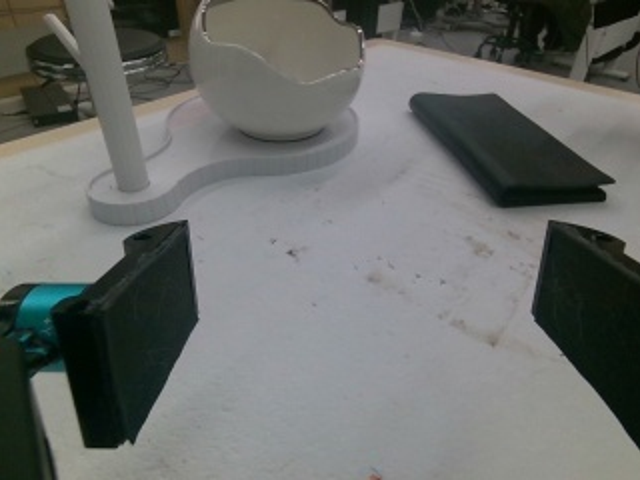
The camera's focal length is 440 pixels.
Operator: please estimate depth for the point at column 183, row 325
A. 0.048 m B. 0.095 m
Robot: B
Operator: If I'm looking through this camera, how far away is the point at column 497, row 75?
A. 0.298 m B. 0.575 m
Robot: B
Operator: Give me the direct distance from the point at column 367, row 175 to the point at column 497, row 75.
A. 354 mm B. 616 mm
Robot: A
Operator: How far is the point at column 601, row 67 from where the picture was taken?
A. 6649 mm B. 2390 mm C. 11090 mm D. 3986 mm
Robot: B
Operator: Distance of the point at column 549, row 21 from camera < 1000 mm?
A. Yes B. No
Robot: B
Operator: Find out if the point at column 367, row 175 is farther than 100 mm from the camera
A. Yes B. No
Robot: A
